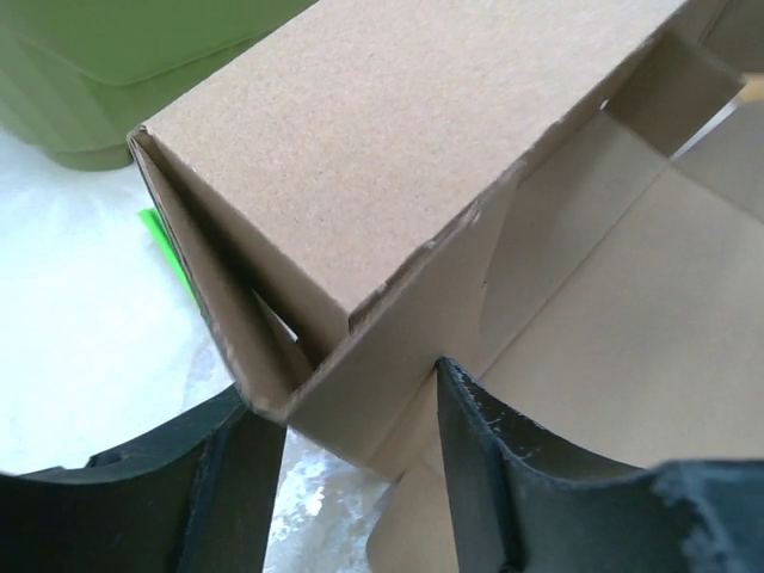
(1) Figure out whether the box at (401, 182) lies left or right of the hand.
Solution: right
